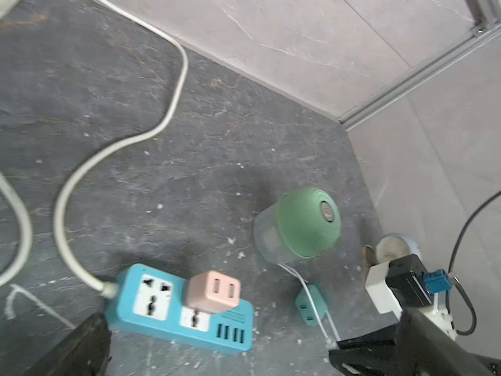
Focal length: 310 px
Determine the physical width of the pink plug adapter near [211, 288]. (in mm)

Close to 54 mm.

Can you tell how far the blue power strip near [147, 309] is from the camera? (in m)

About 0.285 m from the camera.

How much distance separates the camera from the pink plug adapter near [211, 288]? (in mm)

Somewhere near 291 mm.

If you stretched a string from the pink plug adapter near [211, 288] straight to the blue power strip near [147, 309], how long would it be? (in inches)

That's roughly 2.4 in.

